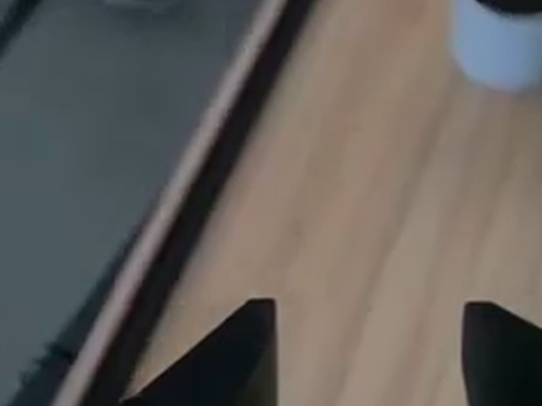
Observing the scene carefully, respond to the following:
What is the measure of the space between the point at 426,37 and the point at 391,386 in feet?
0.936

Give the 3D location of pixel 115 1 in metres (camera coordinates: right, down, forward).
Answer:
(-0.390, -0.512, 1.909)

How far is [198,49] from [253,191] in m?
1.313

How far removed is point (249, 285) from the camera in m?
0.517

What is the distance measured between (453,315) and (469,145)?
0.132 metres

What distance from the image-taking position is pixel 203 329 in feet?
1.666

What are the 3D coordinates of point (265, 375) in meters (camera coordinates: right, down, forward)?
(-0.001, 0.020, 0.087)

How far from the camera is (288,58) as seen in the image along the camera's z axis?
608 mm

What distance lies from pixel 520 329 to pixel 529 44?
1.531 feet

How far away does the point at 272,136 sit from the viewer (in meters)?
0.574

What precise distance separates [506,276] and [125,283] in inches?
10.24

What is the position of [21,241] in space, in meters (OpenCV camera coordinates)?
(-0.531, 0.084, 1.613)

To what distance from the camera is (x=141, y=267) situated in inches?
20.59

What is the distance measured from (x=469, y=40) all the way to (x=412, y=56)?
5.7 centimetres

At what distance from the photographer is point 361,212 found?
20.84 inches

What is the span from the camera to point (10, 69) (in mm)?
1862

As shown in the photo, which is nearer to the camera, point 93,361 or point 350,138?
point 93,361

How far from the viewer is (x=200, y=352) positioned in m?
0.087

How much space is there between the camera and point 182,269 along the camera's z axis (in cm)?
53.0
